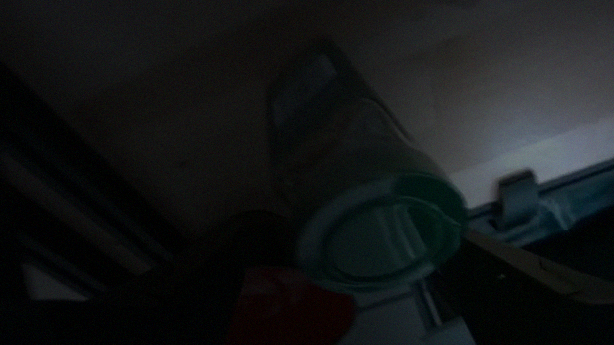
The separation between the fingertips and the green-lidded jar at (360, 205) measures four centimetres.
